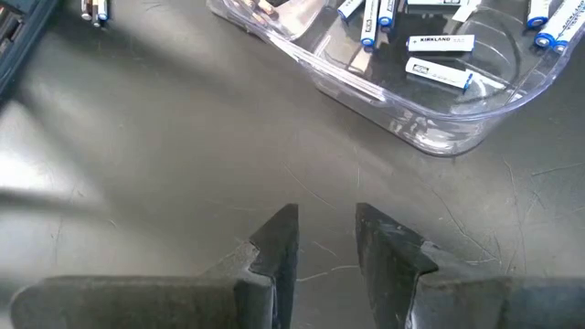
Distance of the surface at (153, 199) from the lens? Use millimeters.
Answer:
approximately 305 mm
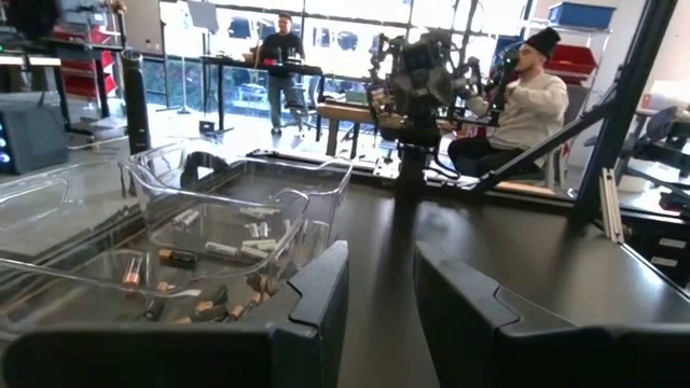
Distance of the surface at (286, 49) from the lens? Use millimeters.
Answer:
approximately 2999 mm
